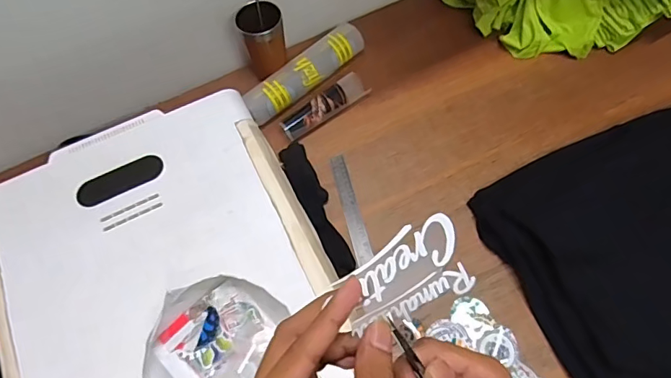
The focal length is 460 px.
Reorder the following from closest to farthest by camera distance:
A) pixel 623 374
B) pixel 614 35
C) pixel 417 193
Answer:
1. pixel 623 374
2. pixel 417 193
3. pixel 614 35

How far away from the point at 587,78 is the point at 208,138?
0.736 meters

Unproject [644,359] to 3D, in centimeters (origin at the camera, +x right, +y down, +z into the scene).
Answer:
(43.4, 23.9, 65.1)

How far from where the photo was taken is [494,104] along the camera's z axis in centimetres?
89.4

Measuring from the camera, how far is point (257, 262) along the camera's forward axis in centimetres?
59.1

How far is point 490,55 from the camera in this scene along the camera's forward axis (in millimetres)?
942

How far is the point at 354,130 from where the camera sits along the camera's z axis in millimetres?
860

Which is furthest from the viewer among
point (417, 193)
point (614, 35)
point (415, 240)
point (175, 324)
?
point (614, 35)

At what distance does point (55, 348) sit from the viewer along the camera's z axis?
560 mm

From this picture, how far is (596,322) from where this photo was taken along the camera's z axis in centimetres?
66.7

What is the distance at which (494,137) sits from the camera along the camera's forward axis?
2.810 ft

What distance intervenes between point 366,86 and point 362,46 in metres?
0.092

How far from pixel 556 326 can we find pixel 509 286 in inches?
3.34

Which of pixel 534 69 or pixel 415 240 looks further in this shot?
pixel 534 69

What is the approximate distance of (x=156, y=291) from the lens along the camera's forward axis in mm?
591

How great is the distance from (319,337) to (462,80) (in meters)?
0.786

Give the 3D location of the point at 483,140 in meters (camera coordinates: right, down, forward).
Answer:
(0.272, -0.089, 0.852)

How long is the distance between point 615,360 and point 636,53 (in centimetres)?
61.0

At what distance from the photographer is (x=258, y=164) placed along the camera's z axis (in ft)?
2.145

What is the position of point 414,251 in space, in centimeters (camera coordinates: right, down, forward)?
(4.3, 3.4, 25.3)

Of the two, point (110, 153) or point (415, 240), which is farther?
point (110, 153)

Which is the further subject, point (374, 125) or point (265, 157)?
point (374, 125)

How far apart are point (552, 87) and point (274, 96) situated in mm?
539
